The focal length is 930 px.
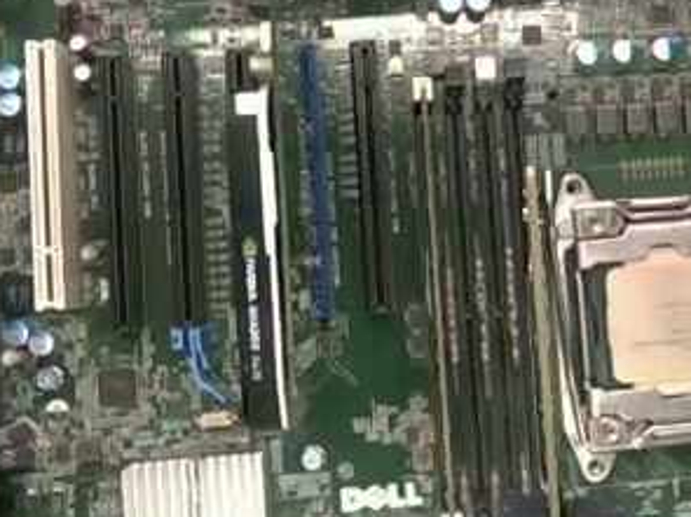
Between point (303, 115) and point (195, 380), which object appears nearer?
point (303, 115)

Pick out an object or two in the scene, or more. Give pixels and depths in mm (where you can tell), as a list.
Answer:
- ram (542,356)
- processor socket (671,321): 300 mm

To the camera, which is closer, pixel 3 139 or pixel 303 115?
pixel 303 115

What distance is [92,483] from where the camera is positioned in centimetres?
32.3

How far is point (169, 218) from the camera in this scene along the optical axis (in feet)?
1.036

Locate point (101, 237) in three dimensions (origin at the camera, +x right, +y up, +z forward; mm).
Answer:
(-78, 8, 321)

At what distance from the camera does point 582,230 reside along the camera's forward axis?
306mm

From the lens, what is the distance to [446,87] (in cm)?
29.6

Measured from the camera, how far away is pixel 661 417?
30.2 centimetres

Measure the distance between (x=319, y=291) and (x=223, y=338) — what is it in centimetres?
3.9

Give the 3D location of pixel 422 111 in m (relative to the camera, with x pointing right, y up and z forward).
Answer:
(0.026, 0.049, 0.309)

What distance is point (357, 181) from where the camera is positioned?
12.42 inches

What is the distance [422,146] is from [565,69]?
0.056m

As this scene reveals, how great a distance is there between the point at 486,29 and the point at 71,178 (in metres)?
0.145

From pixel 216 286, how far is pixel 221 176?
0.036 meters

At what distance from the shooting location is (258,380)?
249 millimetres

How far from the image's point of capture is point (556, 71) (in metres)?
0.310
